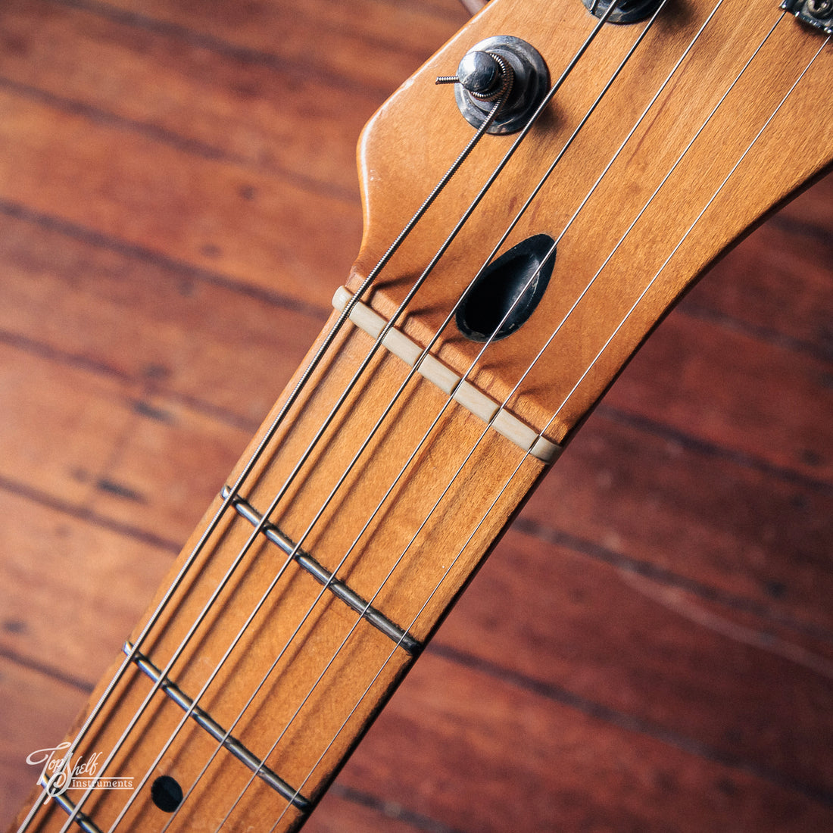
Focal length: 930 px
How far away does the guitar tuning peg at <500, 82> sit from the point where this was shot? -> 13.1 cm
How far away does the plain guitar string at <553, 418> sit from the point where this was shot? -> 14.1 cm
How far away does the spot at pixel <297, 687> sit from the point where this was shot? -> 15.4 cm
